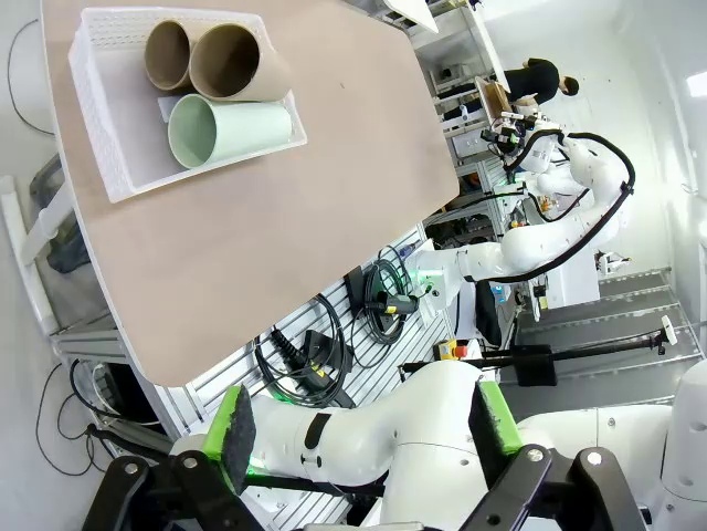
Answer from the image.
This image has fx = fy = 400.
**Question:** How far is the spot at pixel [646, 461] to the spot at pixel [115, 358], in centimeters?
**Answer:** 91.8 cm.

**Question:** Where along the depth axis is the spot at pixel [303, 465], counting from the camera, in centimeters?
**Answer:** 51.4 cm.

**Question:** How far away from the viewer does the spot at pixel [646, 461] sit, in centimeters?
**Answer:** 29.6 cm.

**Question:** If I'm looking through this camera, how far away is the spot at pixel [115, 358], in centimeters?
**Answer:** 73.6 cm.

**Question:** Distance of the spot at pixel [586, 48] from the lens, in centimeters?
**Answer:** 362.7 cm.

